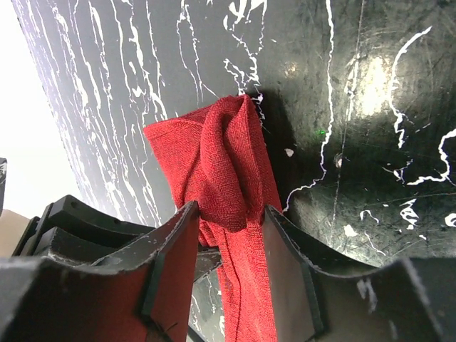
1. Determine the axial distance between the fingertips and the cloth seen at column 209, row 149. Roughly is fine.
about 22 mm
